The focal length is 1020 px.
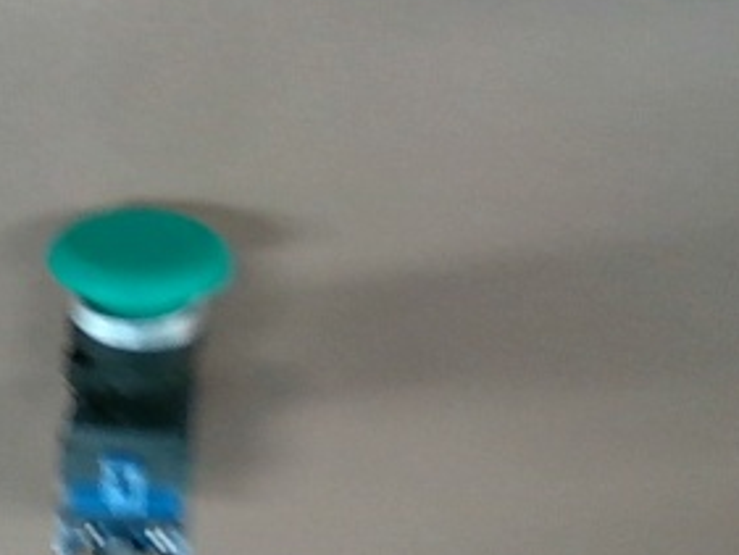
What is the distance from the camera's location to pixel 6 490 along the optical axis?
0.823 ft

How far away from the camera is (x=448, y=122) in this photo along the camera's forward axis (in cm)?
23.0

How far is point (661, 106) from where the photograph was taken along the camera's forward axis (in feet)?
0.773

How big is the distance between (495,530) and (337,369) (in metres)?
0.063

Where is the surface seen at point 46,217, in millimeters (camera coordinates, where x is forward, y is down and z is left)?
(226, -14, 74)

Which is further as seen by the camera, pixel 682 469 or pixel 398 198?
pixel 682 469

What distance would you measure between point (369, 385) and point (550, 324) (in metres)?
0.046

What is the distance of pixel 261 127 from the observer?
8.86 inches

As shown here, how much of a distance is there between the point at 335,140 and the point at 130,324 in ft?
0.208

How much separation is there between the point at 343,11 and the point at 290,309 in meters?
0.070

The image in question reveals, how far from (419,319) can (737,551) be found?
110mm

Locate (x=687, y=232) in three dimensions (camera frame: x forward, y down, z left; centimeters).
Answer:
(24.8, -1.1, -7.3)

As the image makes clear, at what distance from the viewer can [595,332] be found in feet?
0.836

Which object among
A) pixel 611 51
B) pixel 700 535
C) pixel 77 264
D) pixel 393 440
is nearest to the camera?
pixel 77 264

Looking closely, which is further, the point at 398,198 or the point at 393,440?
the point at 393,440

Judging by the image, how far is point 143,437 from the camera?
8.29 inches

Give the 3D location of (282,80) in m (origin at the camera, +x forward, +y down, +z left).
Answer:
(0.222, -0.043, 0.019)

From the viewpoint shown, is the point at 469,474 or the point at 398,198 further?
the point at 469,474

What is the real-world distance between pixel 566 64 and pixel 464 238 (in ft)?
0.148

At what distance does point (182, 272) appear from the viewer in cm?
20.4

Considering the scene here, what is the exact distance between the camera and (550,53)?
0.228 meters

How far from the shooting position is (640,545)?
0.919ft

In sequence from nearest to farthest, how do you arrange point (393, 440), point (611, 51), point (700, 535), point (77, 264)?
point (77, 264), point (611, 51), point (393, 440), point (700, 535)
